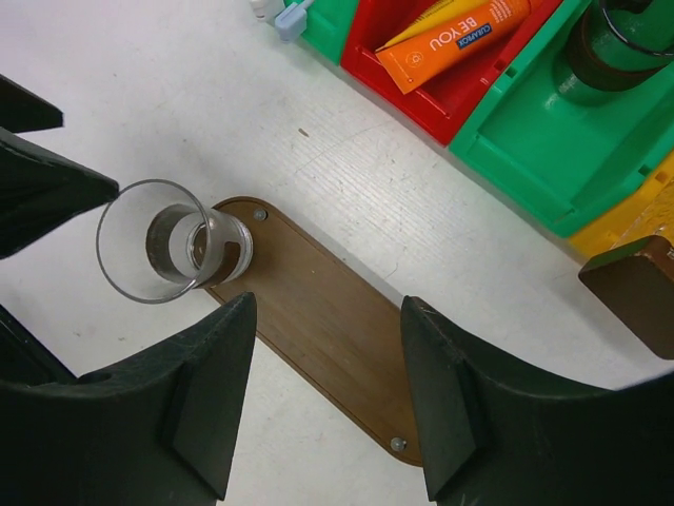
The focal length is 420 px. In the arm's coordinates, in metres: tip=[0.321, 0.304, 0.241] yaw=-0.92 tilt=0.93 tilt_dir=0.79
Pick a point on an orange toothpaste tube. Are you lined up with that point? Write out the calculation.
Orange toothpaste tube: pixel (415, 60)
Going straight down, the gripper lands at: (374, 286)
Error right in the picture ≈ 0.036 m
Error up in the picture ≈ 0.185 m
Picture right, in the arm's axes = (cos(yaw), sin(yaw)) = (cos(-0.92), sin(-0.92)) = (0.606, -0.796)
Picture up, in the arm's axes = (-sin(yaw), cos(yaw)) = (0.796, 0.606)
Move = error right · picture right + error up · picture up = 0.036 · (0.606, -0.796) + 0.185 · (0.796, 0.606) = (0.169, 0.083) m
New position = tip + move = (0.321, 0.304) + (0.169, 0.083) = (0.490, 0.387) m
Distance to move = √(0.169² + 0.083²) = 0.188 m
Lined up (within 0.02 m)? 0.188 ≥ 0.02, so no
